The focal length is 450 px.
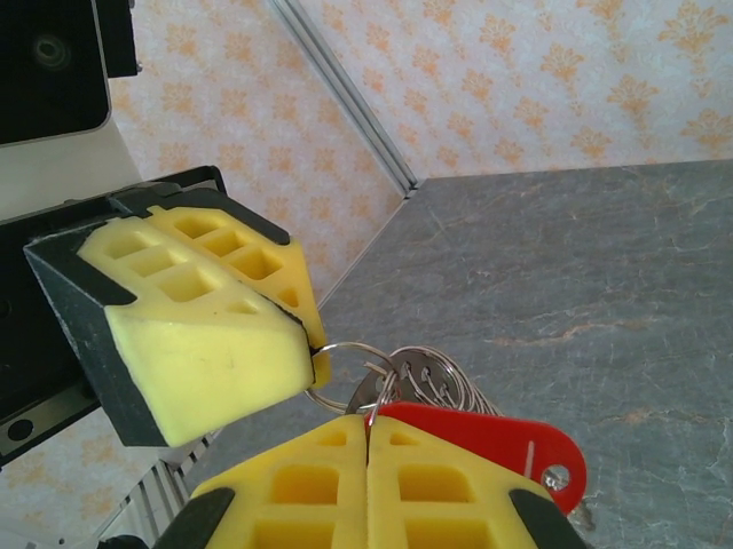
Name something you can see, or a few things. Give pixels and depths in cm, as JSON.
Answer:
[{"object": "upright metal post", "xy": [345, 93], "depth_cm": 86.8}]

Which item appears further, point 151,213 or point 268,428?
point 268,428

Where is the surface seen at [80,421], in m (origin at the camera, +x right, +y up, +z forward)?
(-0.458, -0.238, 0.699)

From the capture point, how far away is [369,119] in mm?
901

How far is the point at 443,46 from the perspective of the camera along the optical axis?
0.663 meters

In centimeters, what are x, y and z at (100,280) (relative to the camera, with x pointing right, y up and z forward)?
(-5.9, -0.2, 9.6)

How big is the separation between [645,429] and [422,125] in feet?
2.060

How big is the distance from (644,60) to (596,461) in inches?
17.14

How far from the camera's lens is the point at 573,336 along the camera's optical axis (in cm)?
47.2

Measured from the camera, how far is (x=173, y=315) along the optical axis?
0.297 feet

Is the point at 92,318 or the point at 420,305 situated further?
the point at 420,305

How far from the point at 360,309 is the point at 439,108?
0.371m

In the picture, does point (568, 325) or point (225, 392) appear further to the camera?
point (568, 325)

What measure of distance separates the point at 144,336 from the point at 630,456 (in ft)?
1.317

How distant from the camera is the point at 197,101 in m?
0.737

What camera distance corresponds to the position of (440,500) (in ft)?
0.237

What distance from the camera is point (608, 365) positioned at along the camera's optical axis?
0.428 metres

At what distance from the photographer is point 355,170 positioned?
0.930m
